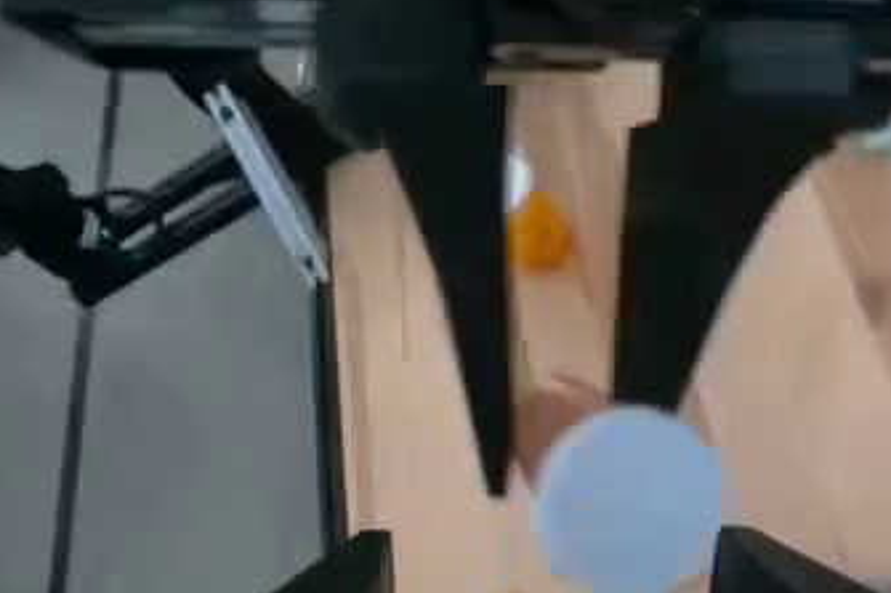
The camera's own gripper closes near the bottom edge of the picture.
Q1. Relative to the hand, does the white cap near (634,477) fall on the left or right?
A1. Right

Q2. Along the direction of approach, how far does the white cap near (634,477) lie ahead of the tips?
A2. 13 millimetres

